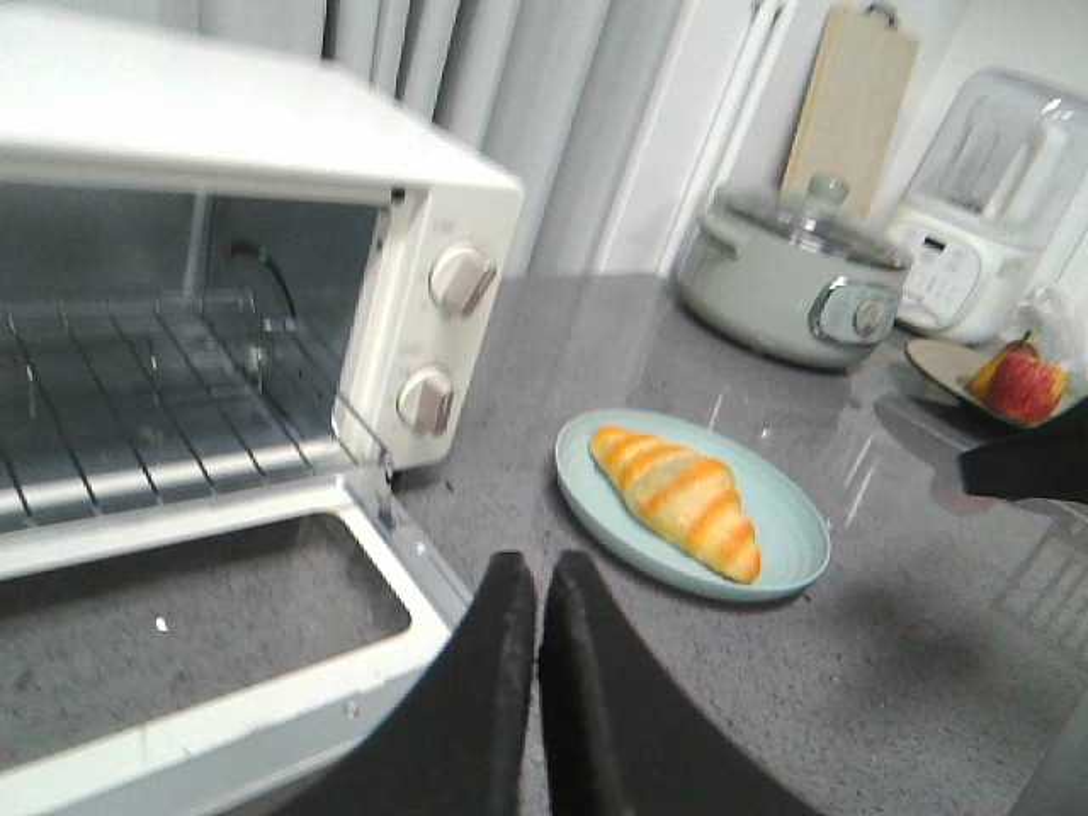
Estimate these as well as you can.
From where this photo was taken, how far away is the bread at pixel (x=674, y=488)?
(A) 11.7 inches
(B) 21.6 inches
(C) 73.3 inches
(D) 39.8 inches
(B)
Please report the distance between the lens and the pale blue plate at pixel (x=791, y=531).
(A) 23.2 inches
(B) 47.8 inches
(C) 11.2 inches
(A)
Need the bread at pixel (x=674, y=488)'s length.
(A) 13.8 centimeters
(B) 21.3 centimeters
(A)
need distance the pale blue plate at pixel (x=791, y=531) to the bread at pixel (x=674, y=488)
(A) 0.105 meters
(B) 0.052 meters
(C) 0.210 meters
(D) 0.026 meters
(A)
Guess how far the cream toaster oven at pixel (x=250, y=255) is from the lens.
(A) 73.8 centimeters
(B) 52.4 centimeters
(B)
